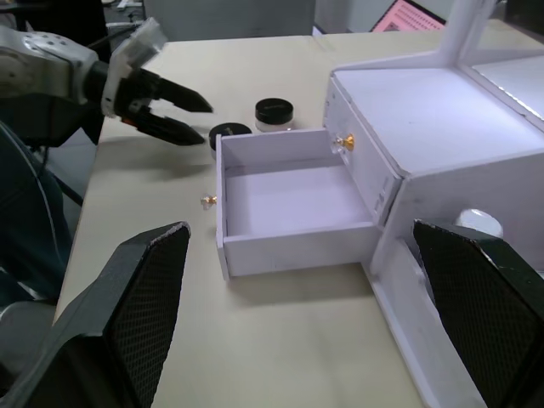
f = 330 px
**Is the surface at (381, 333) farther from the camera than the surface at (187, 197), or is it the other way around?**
The surface at (187, 197)

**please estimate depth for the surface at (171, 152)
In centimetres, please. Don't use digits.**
Forty-one centimetres

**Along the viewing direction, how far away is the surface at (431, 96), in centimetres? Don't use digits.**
Twenty-nine centimetres

